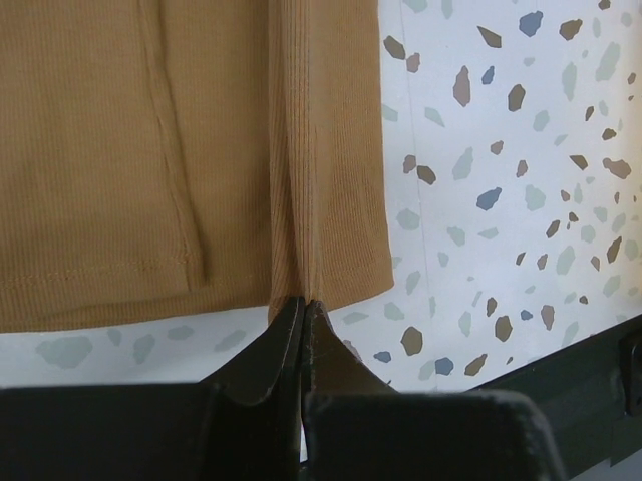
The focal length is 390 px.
Tell me the distance from the viewpoint to the spot at pixel <177, 71>.
A. 16 cm
B. 8 cm
C. 32 cm
=> A.
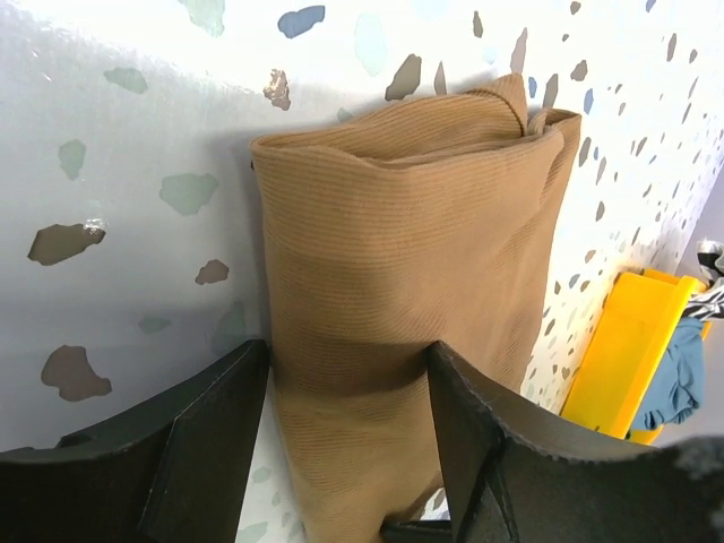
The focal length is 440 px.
Tell me the distance from the viewpoint to the spot at pixel <239, 514>.
A. 6 cm
B. 12 cm
=> B.
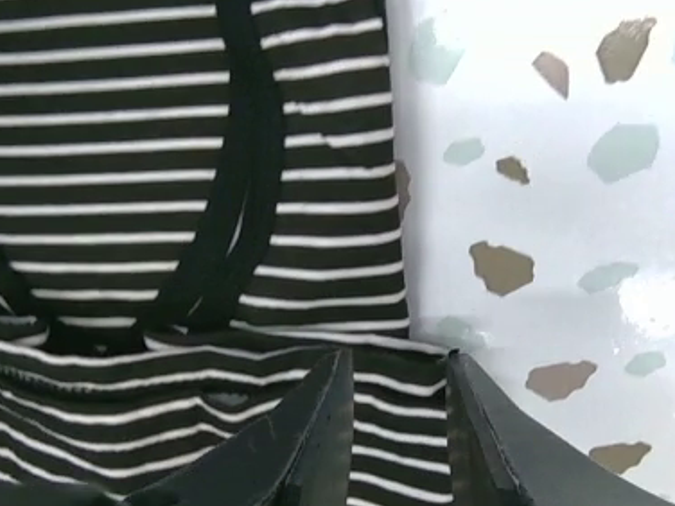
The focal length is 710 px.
Tell me the distance from the viewpoint to the spot at pixel <386, 442>.
A. 100 cm
B. 47 cm
C. 10 cm
D. 22 cm
=> D.
